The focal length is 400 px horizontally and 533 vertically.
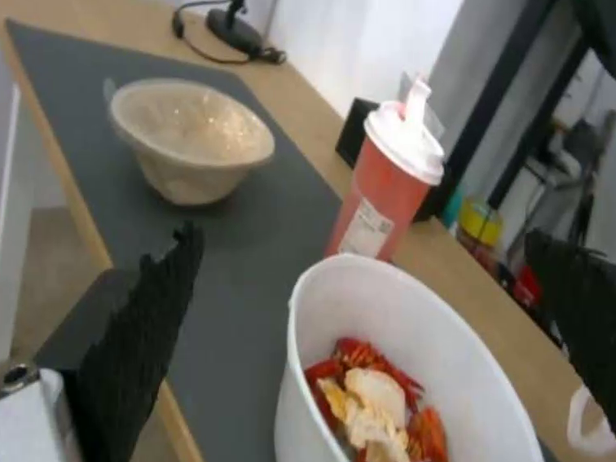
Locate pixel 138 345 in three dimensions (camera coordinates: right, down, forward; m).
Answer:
(-0.039, 0.020, 0.093)

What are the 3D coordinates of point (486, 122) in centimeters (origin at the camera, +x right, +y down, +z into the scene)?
(42.0, -19.2, 90.5)

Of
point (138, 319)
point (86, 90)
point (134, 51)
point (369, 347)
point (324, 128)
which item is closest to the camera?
point (138, 319)

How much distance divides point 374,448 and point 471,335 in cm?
13.4

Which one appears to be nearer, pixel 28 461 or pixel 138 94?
pixel 28 461

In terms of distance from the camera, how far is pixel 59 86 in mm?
554

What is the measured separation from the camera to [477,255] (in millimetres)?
1031

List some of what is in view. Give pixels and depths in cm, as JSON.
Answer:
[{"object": "beige dome-shaped bowl", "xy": [191, 137], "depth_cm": 54.4}, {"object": "red cup", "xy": [388, 179], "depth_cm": 37.5}, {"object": "white bowl", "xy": [407, 386], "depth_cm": 39.5}]

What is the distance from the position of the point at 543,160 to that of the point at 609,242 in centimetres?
111.5

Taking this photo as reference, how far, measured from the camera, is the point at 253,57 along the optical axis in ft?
3.19

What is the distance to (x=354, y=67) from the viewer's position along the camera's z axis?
988mm

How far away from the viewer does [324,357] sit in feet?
1.33

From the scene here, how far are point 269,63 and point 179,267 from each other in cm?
97.1

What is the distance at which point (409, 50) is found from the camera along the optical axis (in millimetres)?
880

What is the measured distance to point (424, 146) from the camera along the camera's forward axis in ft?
1.27

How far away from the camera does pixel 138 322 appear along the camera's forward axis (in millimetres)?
93

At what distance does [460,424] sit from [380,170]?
0.20 metres

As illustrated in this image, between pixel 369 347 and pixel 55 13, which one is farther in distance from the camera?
pixel 55 13
